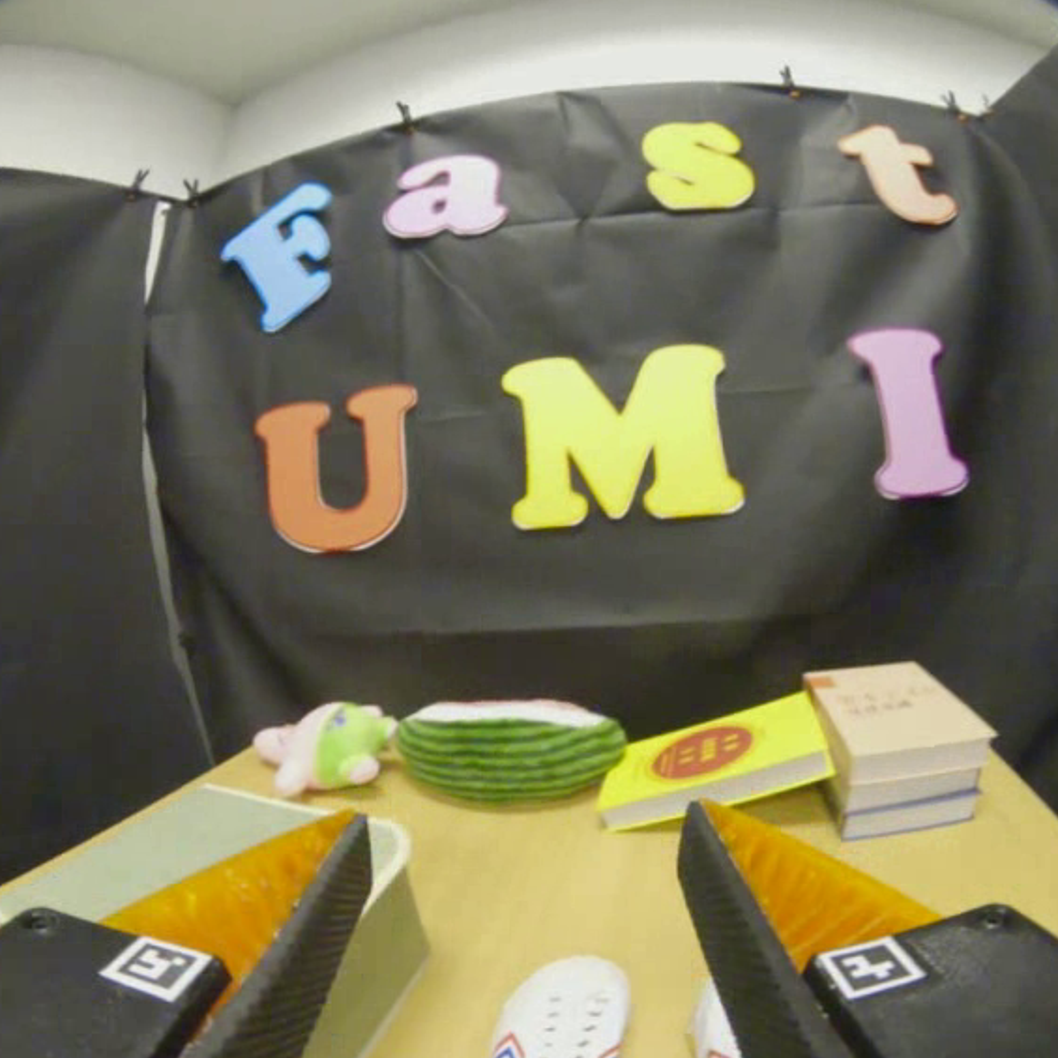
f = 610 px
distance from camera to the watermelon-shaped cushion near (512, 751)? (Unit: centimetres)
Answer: 71 centimetres
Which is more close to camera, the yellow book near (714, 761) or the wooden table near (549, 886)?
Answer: the wooden table
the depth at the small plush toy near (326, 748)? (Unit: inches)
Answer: 31 inches
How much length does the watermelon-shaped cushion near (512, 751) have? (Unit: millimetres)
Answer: 293 millimetres
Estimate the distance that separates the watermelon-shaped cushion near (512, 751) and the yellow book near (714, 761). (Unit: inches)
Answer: 9 inches
